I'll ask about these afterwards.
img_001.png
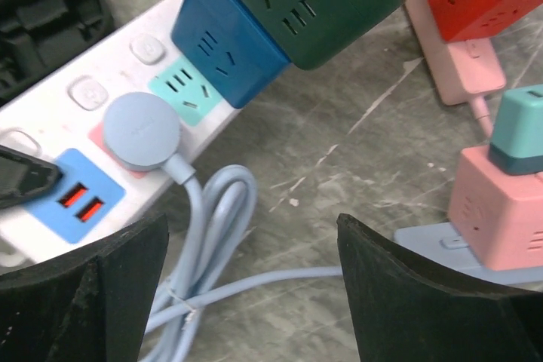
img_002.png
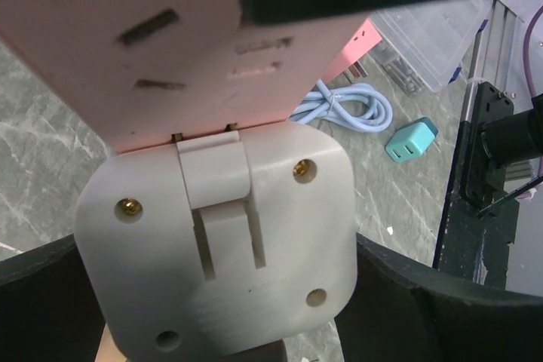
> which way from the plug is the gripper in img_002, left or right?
Left.
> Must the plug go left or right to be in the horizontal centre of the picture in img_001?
Left.
